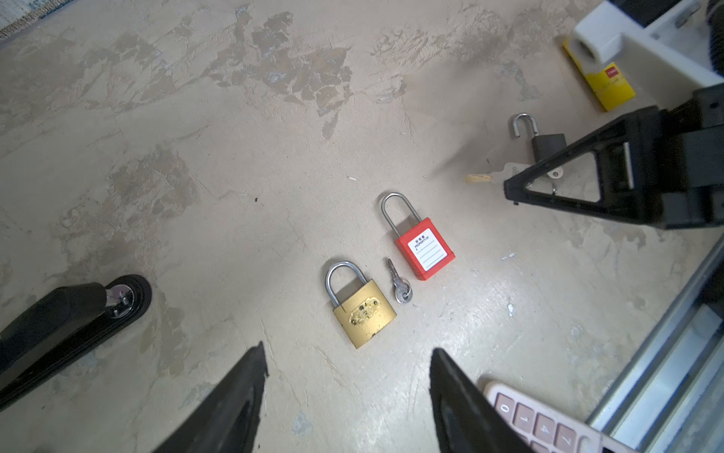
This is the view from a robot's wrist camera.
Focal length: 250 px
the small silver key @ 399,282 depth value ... 25.5 centimetres
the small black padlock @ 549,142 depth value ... 28.3 centimetres
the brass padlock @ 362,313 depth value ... 23.5 centimetres
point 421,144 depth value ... 28.9 centimetres
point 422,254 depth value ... 24.4 centimetres
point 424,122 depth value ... 29.5 centimetres
